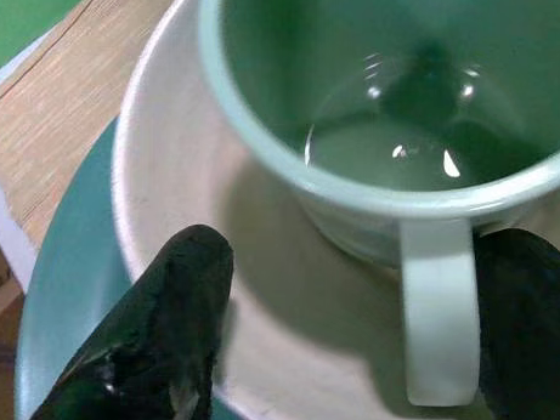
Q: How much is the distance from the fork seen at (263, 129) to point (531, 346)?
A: There isn't a fork in this view.
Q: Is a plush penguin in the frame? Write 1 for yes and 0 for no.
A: 0
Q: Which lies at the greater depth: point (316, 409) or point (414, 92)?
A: Point (414, 92)
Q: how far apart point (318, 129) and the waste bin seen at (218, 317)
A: I can't tell, because I don't see any waste bin.
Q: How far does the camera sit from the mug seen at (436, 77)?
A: Roughly 13.6 cm
